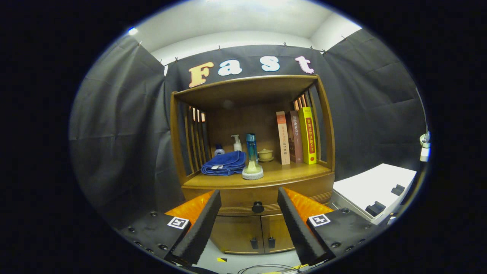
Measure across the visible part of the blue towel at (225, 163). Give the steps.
Real size ≈ 20.0 cm
Edges: (201, 169), (245, 160)
Size in pixels = √((245 - 201)² + (169 - 160)²) = 45 px
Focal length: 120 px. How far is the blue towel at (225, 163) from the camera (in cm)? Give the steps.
Depth = focal length · real size / size in pixels = 120 · 20.0 / 45 = 53.3 cm
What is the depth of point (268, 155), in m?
0.66
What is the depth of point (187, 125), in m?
0.51
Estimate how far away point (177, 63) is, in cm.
126.0
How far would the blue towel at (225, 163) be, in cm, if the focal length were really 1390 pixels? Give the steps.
Depth = focal length · real size / size in pixels = 1390 · 20.0 / 45 = 617.8 cm
